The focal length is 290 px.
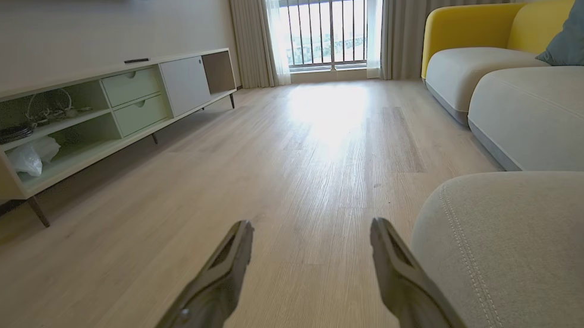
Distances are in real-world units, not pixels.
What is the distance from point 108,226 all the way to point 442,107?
2042 mm

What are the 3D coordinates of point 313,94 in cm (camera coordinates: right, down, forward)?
(21.2, -66.0, 288.2)

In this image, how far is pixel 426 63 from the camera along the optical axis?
2.511 metres

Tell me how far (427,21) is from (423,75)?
1.443ft

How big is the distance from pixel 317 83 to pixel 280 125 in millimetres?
1531

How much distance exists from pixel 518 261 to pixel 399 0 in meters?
3.351

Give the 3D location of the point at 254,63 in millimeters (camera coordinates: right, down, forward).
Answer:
(-427, -1138, 3476)

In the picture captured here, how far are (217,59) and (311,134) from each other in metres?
1.099

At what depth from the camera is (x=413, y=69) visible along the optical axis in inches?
126.15

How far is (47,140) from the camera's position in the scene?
1.264 m

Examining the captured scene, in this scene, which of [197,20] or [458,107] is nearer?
[458,107]

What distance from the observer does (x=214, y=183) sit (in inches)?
53.95

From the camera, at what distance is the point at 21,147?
1134 millimetres

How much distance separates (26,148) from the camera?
1.150 meters

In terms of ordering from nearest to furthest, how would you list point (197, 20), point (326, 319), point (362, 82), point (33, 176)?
point (326, 319) < point (33, 176) < point (197, 20) < point (362, 82)

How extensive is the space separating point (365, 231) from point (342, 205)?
0.545 ft

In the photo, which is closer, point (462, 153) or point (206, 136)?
point (462, 153)

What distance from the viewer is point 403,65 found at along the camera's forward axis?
10.548 feet

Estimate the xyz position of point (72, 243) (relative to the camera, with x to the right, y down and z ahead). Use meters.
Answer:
(-0.780, 0.284, 1.065)

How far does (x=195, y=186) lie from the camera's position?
4.461 ft

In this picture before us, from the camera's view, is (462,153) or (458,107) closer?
(462,153)

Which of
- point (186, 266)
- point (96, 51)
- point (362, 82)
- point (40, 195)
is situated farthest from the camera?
point (362, 82)

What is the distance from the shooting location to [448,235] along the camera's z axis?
37.8 centimetres
